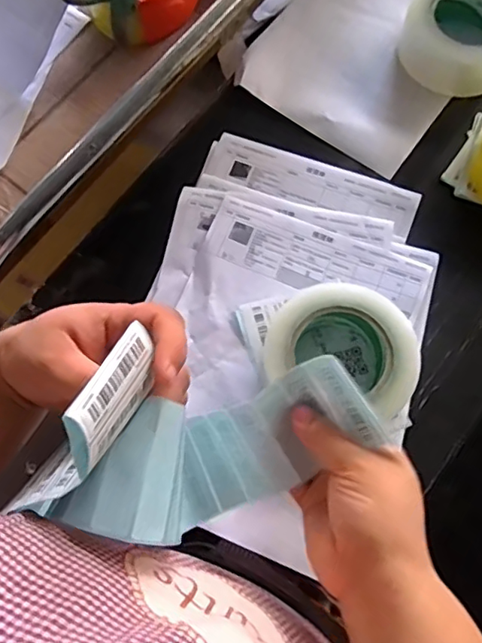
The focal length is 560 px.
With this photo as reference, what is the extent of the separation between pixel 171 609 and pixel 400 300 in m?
0.352

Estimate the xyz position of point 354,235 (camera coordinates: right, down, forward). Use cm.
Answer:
(11.0, -8.3, 54.6)

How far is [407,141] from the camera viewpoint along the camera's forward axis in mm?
579

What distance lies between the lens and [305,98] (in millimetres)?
590

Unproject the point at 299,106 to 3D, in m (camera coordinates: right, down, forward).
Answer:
(0.061, -0.227, 0.588)

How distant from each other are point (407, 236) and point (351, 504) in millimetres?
306

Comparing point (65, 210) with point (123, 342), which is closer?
point (123, 342)

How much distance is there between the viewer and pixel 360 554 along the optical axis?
0.318 metres

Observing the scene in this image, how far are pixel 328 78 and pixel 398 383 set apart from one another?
0.340m

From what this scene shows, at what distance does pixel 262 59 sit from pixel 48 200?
284 mm

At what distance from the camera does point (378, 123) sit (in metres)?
0.585

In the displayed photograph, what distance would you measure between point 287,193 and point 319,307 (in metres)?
0.145

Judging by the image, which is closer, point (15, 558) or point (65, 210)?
point (15, 558)

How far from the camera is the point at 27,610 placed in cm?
23.1

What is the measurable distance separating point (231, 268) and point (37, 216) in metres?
0.183

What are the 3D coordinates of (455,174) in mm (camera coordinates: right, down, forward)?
(212, -146, 564)

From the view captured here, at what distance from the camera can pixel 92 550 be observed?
0.929 feet

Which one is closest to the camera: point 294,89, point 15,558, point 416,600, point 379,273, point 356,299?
point 15,558

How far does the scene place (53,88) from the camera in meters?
0.560

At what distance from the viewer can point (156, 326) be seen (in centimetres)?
30.3

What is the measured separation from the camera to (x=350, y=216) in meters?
0.553

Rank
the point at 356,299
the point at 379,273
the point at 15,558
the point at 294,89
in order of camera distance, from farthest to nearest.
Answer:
1. the point at 294,89
2. the point at 379,273
3. the point at 356,299
4. the point at 15,558

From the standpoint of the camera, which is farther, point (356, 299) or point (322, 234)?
point (322, 234)
